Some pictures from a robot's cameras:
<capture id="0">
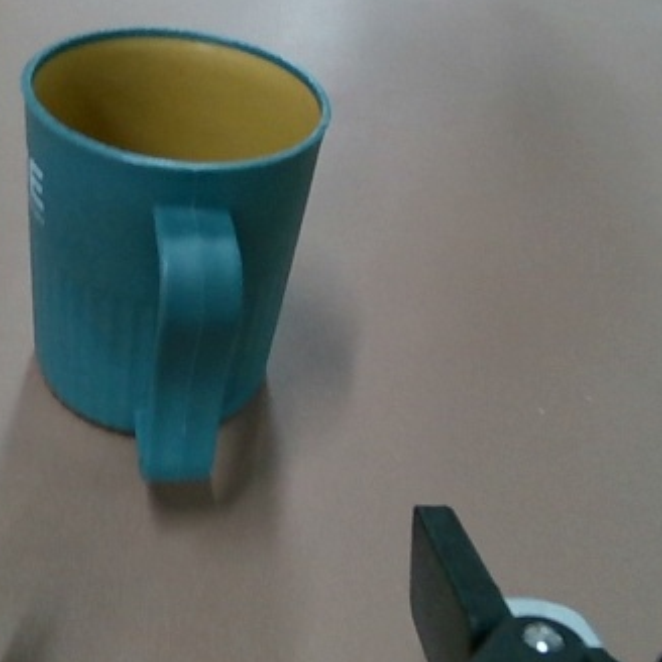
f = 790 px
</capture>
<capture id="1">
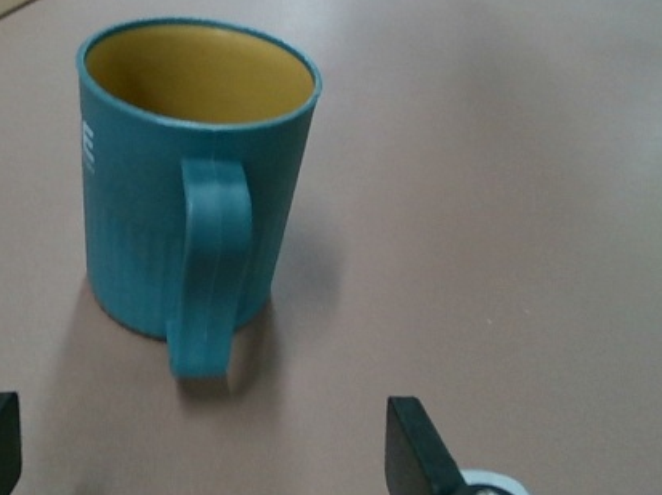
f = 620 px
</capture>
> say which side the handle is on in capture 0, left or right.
left
